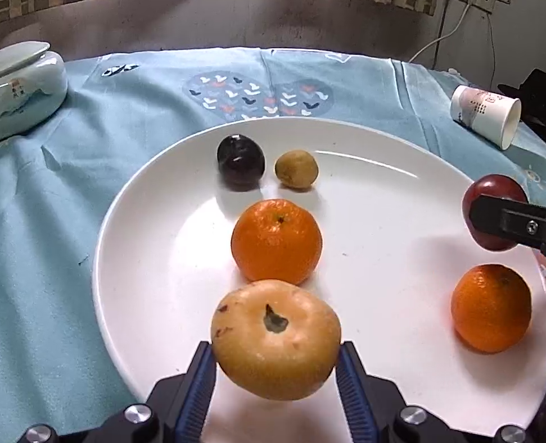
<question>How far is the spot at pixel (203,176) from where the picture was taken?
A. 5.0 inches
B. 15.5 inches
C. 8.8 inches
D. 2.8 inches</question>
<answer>C</answer>
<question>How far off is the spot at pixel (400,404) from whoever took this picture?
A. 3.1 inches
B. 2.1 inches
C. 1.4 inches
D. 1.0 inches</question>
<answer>A</answer>
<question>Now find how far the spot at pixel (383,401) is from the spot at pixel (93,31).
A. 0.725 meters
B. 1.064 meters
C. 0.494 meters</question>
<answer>B</answer>
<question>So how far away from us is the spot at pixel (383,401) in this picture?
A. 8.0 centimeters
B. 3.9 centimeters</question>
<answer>A</answer>
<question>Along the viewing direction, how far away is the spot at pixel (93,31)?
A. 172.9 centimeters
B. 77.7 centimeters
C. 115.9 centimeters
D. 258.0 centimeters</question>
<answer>B</answer>
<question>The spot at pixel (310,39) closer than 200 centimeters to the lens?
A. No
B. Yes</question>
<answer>B</answer>
